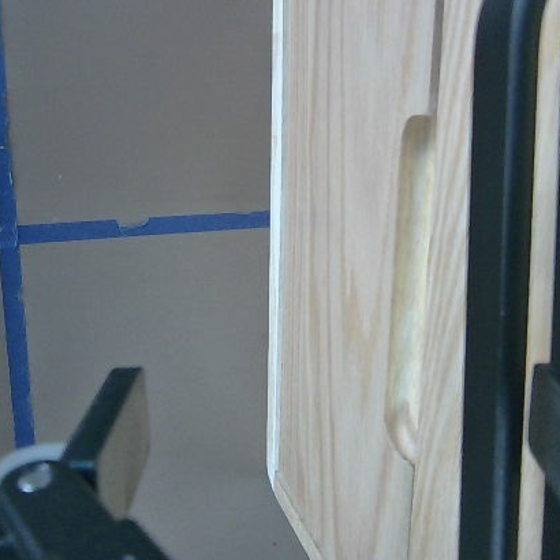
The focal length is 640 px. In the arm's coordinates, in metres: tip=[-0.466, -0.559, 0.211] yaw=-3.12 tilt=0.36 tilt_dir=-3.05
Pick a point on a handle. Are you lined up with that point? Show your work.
Handle: pixel (508, 26)
Spot straight below the gripper: (186, 236)
Offset right in the image ≈ 0.026 m
Offset up in the image ≈ 0.083 m
Image right, in the arm's axes = (cos(yaw), sin(yaw)) = (cos(-3.12), sin(-3.12)) = (-1.000, -0.022)
Image up, in the arm's axes = (-sin(yaw), cos(yaw)) = (0.022, -1.000)
Move = offset right × image right + offset up × image up = 0.026 × (-1.000, -0.022) + 0.083 × (0.022, -1.000) = (-0.024, -0.084) m
New position = tip + move = (-0.466, -0.559) + (-0.024, -0.084) = (-0.490, -0.643) m
Length of the move = √((-0.024)² + (-0.084)²) = 0.087 m
Lined up (within 0.02 m)? 0.087 ≥ 0.02, so no
